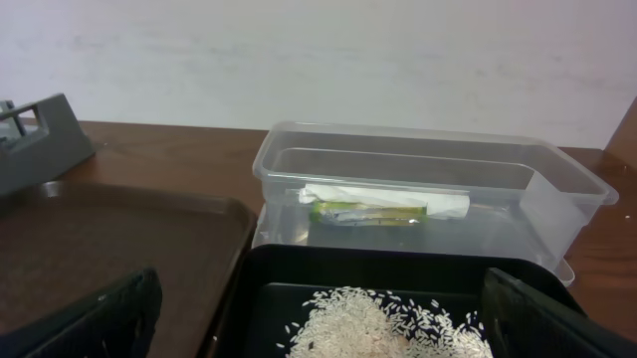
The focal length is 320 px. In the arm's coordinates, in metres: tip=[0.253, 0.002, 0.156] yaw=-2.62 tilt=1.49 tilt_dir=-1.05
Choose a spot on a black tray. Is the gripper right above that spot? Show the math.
Black tray: pixel (398, 261)
Going straight down, the gripper lands: below the picture
Offset right in the picture ≈ 0.076 m
Offset up in the picture ≈ 0.154 m
Picture right, in the arm's axes = (cos(yaw), sin(yaw)) = (cos(-2.62), sin(-2.62)) = (-0.867, -0.498)
Picture up, in the arm's axes = (-sin(yaw), cos(yaw)) = (0.498, -0.867)
Move = offset right × picture right + offset up × picture up = 0.076 × (-0.867, -0.498) + 0.154 × (0.498, -0.867) = (0.011, -0.171) m
Goal = tip + move = (0.253, 0.002) + (0.011, -0.171) = (0.264, -0.169) m
Length of the move = √(0.011² + (-0.171)²) = 0.171 m
Lined up (within 0.02 m)? 0.171 ≥ 0.02, so no
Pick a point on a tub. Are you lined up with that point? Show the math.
Tub: pixel (428, 160)
Going straight down, the gripper lands: below the picture
Offset right in the picture ≈ 0.137 m
Offset up in the picture ≈ 0.289 m
Picture right, in the arm's axes = (cos(yaw), sin(yaw)) = (cos(-2.62), sin(-2.62)) = (-0.867, -0.498)
Picture up, in the arm's axes = (-sin(yaw), cos(yaw)) = (0.498, -0.867)
Move = offset right × picture right + offset up × picture up = 0.137 × (-0.867, -0.498) + 0.289 × (0.498, -0.867) = (0.025, -0.319) m
Goal = tip + move = (0.253, 0.002) + (0.025, -0.319) = (0.278, -0.317) m
Length of the move = √(0.025² + (-0.319)²) = 0.320 m
Lined up (within 0.02 m)? 0.320 ≥ 0.02, so no
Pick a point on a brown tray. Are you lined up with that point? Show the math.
Brown tray: pixel (110, 250)
Going straight down, the gripper lands: below the picture
Offset right in the picture ≈ -0.210 m
Offset up in the picture ≈ 0.183 m
Picture right, in the arm's axes = (cos(yaw), sin(yaw)) = (cos(-2.62), sin(-2.62)) = (-0.867, -0.498)
Picture up, in the arm's axes = (-sin(yaw), cos(yaw)) = (0.498, -0.867)
Move = offset right × picture right + offset up × picture up = -0.210 × (-0.867, -0.498) + 0.183 × (0.498, -0.867) = (0.273, -0.054) m
Goal = tip + move = (0.253, 0.002) + (0.273, -0.054) = (0.526, -0.052) m
Length of the move = √(0.273² + (-0.054)²) = 0.278 m
Lined up (within 0.02 m)? 0.278 ≥ 0.02, so no
